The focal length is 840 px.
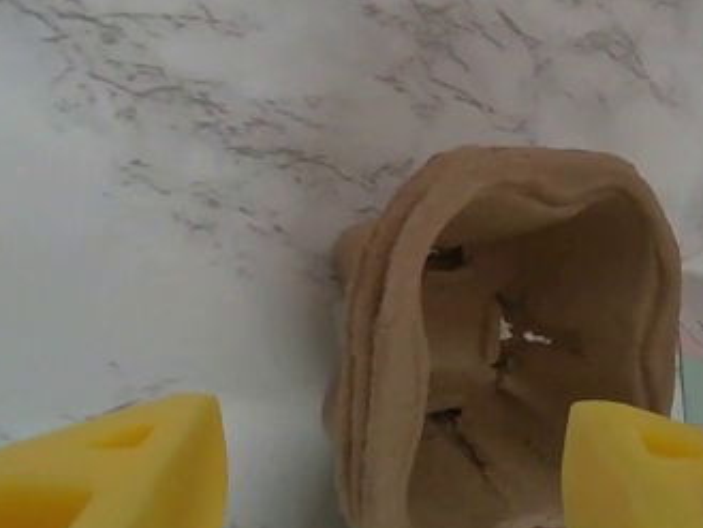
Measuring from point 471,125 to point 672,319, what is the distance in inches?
3.15

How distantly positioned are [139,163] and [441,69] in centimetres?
9.5

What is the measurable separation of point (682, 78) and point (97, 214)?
22.9 cm

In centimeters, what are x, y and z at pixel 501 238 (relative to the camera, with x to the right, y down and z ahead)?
(4.3, -0.8, 23.7)

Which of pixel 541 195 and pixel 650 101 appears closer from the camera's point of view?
pixel 541 195

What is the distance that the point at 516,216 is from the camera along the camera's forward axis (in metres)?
0.201

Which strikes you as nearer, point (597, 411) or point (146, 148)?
point (597, 411)

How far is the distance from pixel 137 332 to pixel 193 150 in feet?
0.144

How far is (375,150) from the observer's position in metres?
0.229

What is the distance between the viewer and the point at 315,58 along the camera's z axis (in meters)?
0.214

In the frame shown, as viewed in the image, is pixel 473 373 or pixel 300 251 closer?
pixel 300 251

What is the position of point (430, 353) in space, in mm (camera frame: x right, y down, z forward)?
(22, 24, 235)

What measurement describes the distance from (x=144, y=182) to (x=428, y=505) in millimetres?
103

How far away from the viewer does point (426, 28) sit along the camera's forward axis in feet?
0.766

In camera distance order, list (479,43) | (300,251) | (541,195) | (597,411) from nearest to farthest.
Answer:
(597,411) < (541,195) < (300,251) < (479,43)

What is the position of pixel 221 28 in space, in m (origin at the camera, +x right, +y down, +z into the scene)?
(-0.031, -0.056, 0.197)

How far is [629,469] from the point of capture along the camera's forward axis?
0.247ft

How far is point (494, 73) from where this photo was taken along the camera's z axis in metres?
0.251

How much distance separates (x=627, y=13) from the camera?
0.936 ft

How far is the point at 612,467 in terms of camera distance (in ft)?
0.257

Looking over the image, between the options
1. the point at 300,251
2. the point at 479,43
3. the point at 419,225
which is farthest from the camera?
the point at 479,43

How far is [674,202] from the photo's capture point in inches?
12.48

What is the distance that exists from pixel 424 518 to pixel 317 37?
122 mm
